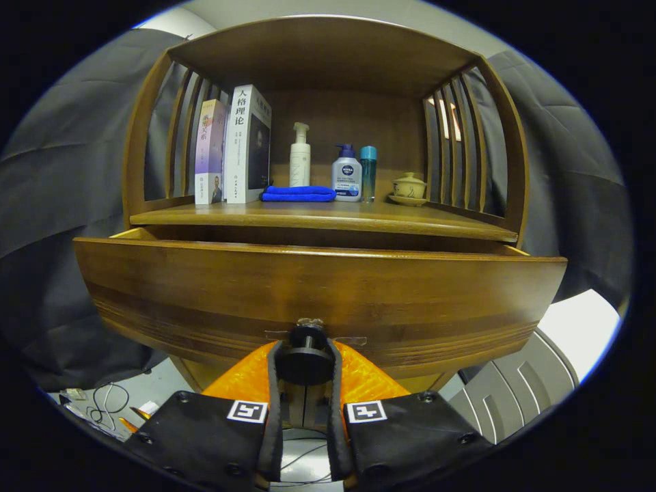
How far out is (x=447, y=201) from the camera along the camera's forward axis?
0.418 m

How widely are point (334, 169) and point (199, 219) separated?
0.955 ft

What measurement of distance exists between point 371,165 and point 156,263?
42.8 cm

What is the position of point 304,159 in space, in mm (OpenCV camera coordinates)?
(-45, -206, 430)

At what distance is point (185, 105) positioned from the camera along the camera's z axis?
292mm

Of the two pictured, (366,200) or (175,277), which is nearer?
(175,277)

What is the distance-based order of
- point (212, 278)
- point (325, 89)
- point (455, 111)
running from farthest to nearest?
point (325, 89), point (455, 111), point (212, 278)

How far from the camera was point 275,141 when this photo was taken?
0.501m

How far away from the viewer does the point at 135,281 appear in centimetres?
14.7

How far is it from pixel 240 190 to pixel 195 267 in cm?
24.5

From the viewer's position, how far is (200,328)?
15.3 cm

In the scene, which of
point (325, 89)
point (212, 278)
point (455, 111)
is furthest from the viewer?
point (325, 89)

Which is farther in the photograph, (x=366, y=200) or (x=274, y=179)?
(x=274, y=179)

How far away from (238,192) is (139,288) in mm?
248

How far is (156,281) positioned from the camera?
0.478 feet

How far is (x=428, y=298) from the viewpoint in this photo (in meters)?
0.151

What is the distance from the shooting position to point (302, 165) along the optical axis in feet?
1.415

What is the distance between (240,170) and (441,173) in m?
0.410

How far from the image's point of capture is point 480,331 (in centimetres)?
16.1

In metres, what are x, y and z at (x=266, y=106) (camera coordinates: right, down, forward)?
(-0.128, -0.362, 0.393)

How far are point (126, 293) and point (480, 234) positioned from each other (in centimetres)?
40.3

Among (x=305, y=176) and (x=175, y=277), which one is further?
(x=305, y=176)

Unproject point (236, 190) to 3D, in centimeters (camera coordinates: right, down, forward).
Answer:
(-15.3, -10.8, 34.5)
